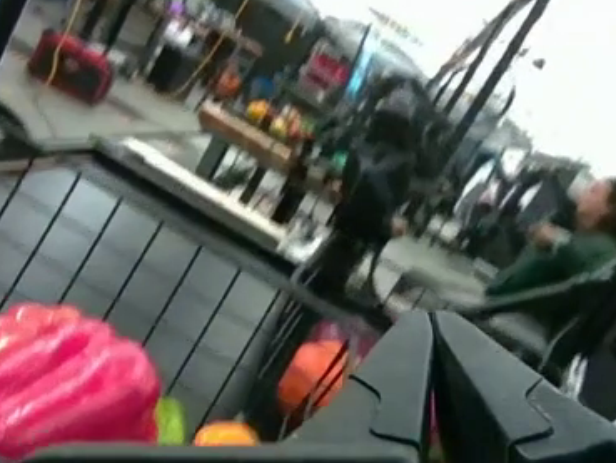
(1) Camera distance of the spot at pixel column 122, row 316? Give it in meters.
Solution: Approximately 0.462 metres.
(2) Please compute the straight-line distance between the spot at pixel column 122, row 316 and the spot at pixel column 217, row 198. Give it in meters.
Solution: About 0.446 metres, straight-line.
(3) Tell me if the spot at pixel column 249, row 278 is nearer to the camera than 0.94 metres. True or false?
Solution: True.
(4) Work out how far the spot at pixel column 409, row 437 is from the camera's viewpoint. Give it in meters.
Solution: Roughly 0.059 metres.
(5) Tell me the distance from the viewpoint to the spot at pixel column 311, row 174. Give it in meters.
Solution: 0.632 metres from the camera.
